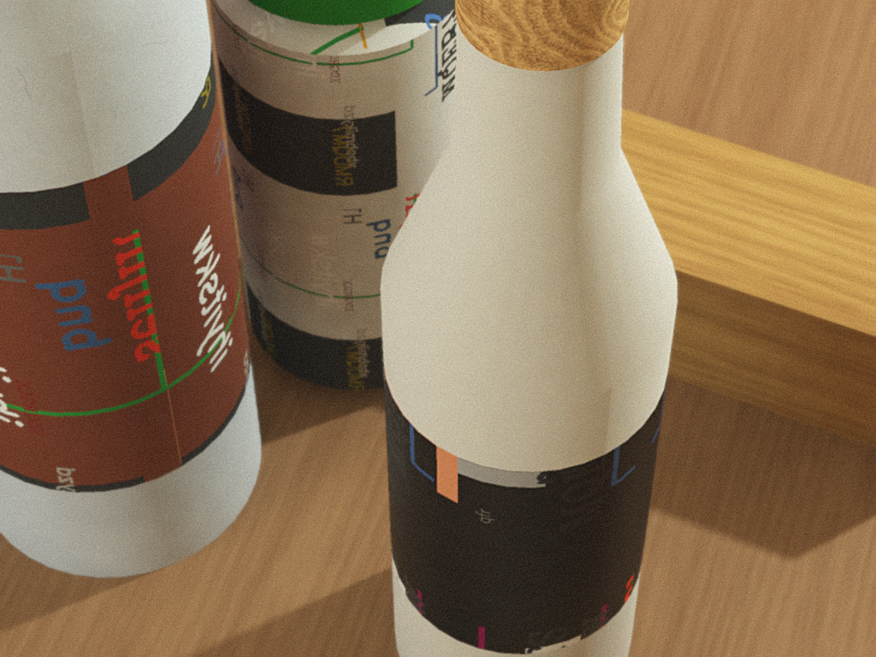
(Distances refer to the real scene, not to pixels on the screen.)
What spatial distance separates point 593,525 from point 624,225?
8.0 centimetres

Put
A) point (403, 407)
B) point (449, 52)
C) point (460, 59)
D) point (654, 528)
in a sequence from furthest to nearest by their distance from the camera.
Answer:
1. point (654, 528)
2. point (449, 52)
3. point (403, 407)
4. point (460, 59)

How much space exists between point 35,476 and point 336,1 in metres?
0.140

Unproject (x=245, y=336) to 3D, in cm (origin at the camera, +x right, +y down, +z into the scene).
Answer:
(-4.8, 0.2, 52.1)

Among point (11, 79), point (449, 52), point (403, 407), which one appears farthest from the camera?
point (449, 52)

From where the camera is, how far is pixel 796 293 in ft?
1.775

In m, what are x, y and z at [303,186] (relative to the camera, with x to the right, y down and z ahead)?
(-0.033, -0.034, 0.508)

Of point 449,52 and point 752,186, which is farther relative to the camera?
point 752,186

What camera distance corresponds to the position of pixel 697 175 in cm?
56.6

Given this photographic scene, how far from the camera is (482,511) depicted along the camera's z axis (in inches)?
17.24

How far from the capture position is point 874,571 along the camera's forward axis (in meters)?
0.543

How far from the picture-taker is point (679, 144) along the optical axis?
1.881ft

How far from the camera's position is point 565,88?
36.0 cm

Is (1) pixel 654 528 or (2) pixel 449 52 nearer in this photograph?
(2) pixel 449 52

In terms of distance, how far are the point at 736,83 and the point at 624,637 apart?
8.35 inches

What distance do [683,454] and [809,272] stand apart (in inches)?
2.39

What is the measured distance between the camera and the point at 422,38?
1.562 feet

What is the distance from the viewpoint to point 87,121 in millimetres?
414

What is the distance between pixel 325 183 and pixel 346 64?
41 millimetres

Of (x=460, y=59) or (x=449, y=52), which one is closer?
(x=460, y=59)

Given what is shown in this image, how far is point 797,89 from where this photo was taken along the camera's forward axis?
25.53 inches

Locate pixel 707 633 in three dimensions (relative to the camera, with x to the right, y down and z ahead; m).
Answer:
(0.068, 0.077, 0.532)

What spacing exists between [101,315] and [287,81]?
7.0 cm
